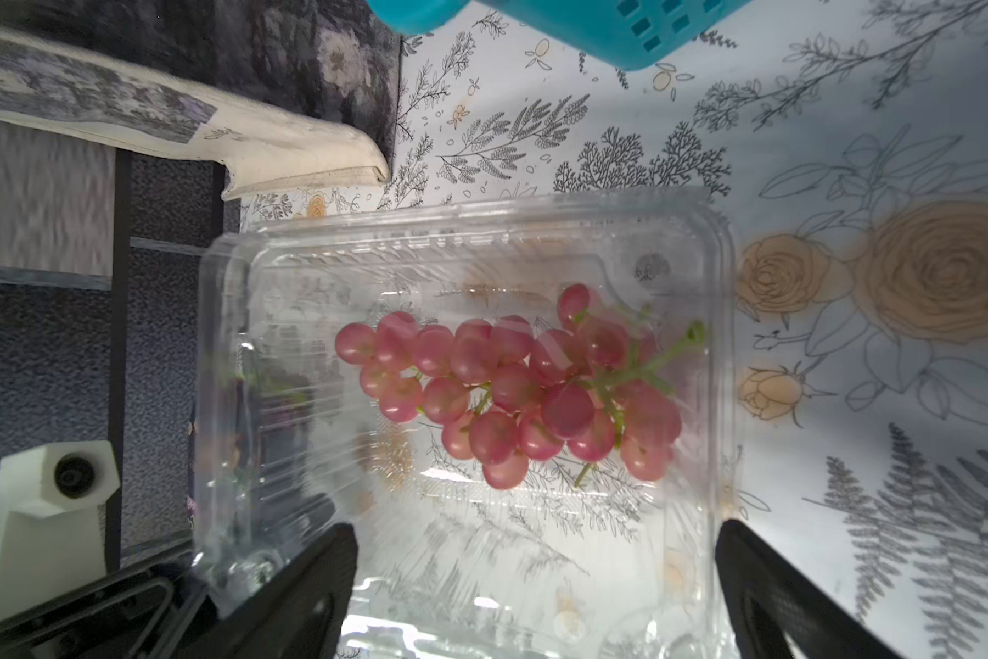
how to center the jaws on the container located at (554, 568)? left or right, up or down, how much 1.0 cm to the right and 9.5 cm down, roughly.
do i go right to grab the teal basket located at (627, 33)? yes
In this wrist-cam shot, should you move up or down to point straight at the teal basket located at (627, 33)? Up, in its own frame.
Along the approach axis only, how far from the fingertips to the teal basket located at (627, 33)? It's 9.7 cm.
